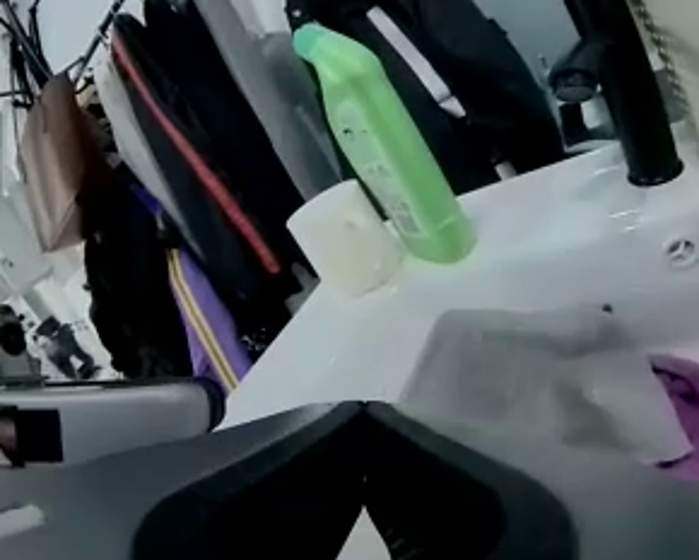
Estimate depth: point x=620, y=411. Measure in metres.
0.174
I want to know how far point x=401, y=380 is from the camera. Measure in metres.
0.260
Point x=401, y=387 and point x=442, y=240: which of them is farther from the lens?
point x=442, y=240
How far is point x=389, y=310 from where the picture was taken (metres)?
0.324
